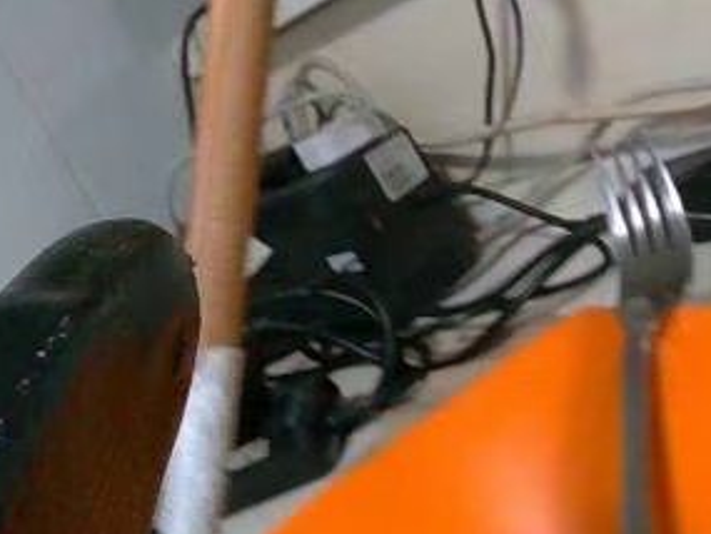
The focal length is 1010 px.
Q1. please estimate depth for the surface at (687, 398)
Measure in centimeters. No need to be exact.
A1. 26

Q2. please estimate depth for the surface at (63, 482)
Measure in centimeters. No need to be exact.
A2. 7

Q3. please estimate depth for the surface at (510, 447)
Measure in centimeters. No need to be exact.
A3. 30

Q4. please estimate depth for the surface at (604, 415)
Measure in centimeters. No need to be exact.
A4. 29

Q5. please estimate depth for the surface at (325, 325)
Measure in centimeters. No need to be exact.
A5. 59

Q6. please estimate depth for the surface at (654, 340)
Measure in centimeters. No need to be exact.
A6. 28

